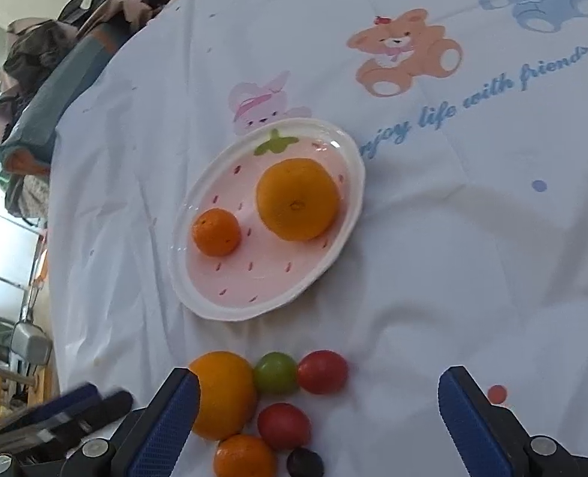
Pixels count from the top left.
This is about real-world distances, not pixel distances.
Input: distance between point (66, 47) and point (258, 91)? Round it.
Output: 65 cm
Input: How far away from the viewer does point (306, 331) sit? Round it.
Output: 26 cm
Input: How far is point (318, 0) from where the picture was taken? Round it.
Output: 45 cm
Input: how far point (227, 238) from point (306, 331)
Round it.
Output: 12 cm
